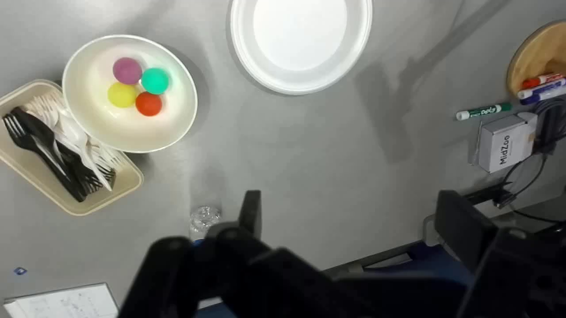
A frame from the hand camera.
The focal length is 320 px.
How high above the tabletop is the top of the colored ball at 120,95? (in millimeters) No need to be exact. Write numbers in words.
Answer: thirty-seven millimetres
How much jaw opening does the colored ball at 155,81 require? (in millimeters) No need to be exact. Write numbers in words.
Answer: thirty-eight millimetres
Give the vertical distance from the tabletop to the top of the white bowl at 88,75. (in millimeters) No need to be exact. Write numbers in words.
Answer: fifty-nine millimetres
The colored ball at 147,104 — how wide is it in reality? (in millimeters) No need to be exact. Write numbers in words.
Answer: thirty-nine millimetres
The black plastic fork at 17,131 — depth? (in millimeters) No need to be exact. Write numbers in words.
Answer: five hundred three millimetres
